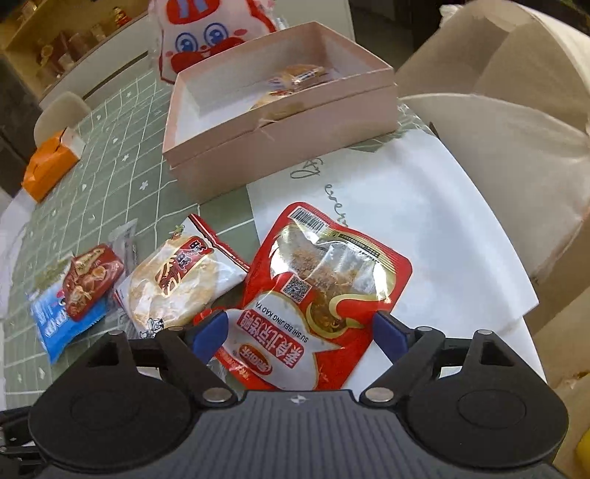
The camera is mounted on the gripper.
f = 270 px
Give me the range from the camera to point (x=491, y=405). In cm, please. 4.3 centimeters
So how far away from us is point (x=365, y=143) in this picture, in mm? 228 millimeters
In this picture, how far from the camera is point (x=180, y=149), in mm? 188 millimeters
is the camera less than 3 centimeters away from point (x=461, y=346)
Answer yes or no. no
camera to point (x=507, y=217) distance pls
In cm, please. 20.1 centimeters
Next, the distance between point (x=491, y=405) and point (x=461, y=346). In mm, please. 34 millimeters
